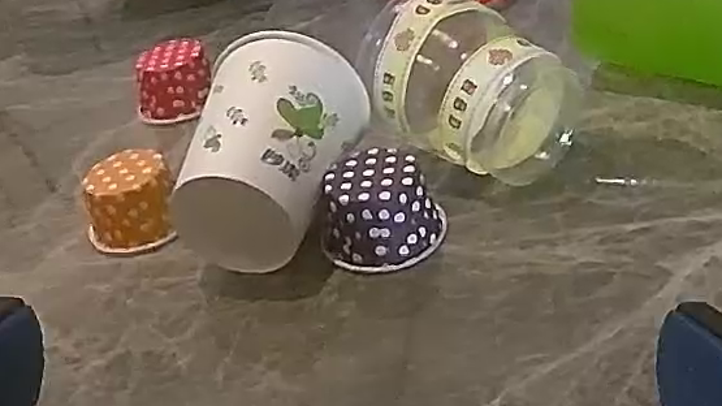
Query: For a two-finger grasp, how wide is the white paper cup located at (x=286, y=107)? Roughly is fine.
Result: ~54mm
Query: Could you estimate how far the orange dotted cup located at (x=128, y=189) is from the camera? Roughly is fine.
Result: ~405mm
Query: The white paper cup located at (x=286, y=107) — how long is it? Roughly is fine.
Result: ~101mm
